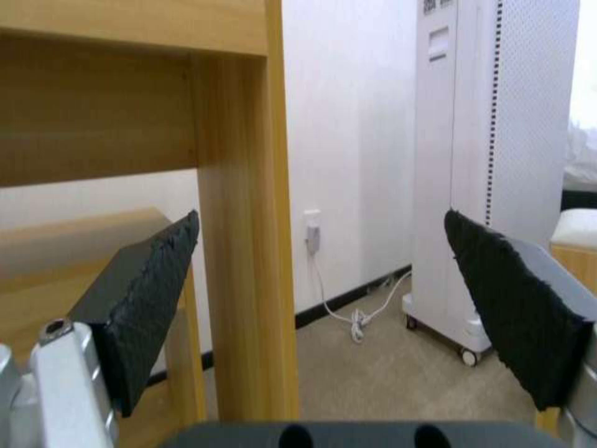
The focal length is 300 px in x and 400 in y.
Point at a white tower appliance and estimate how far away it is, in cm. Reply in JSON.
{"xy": [497, 156], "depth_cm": 94.0}
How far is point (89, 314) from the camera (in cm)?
7.3
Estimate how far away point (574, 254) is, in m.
0.687
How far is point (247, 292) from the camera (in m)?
0.547
